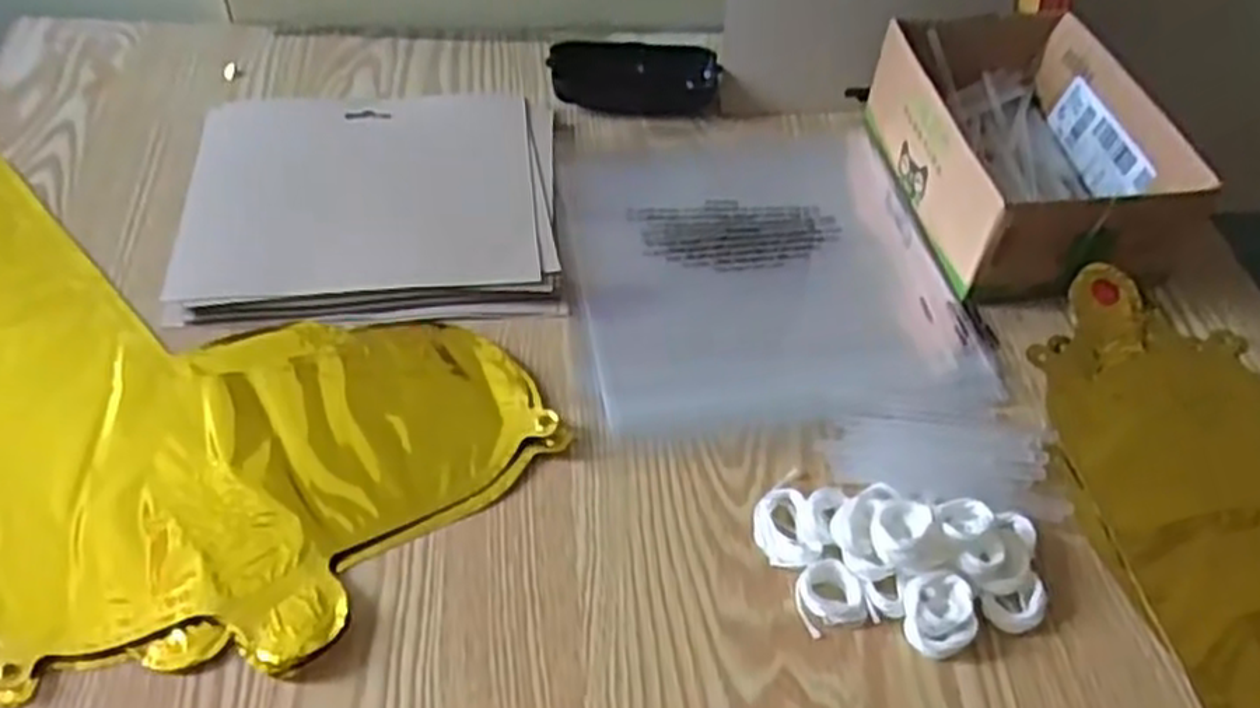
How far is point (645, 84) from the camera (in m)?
0.643
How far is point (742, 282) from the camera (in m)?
0.563
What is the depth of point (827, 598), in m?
0.412
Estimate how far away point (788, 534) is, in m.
0.435
